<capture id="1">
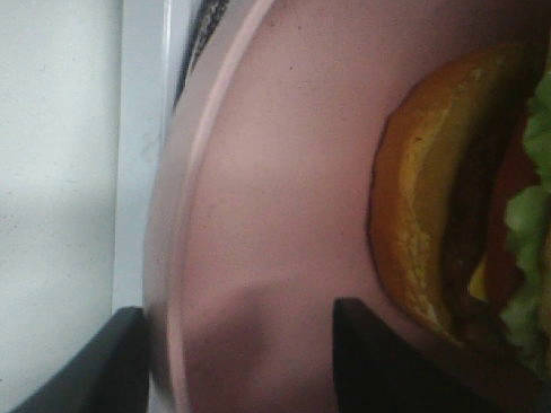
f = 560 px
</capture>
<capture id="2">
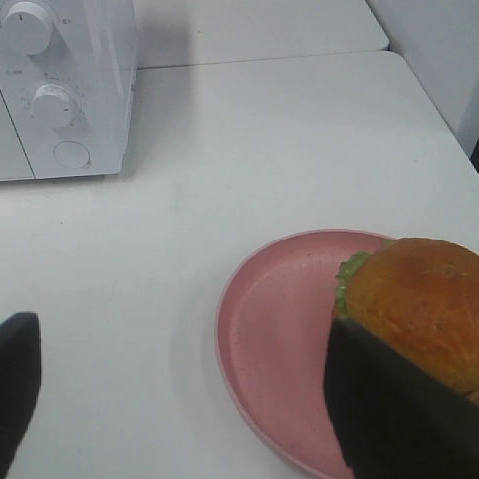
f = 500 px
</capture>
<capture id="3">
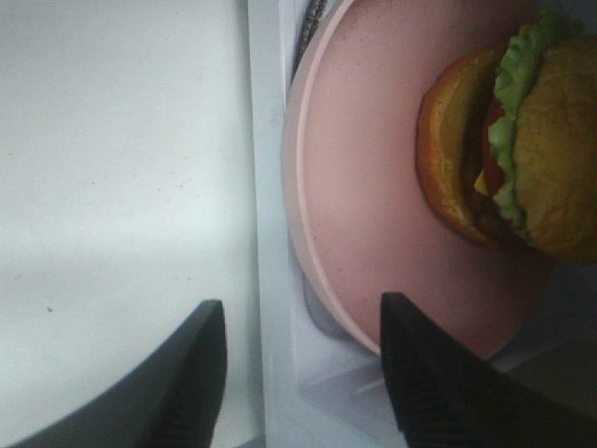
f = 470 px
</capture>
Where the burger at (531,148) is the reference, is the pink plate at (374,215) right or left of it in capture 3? left
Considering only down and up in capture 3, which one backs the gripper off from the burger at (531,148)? down
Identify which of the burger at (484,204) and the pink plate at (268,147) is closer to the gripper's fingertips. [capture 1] the pink plate
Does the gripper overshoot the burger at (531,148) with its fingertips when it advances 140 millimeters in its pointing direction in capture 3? yes
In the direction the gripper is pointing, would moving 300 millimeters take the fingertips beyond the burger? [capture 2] yes
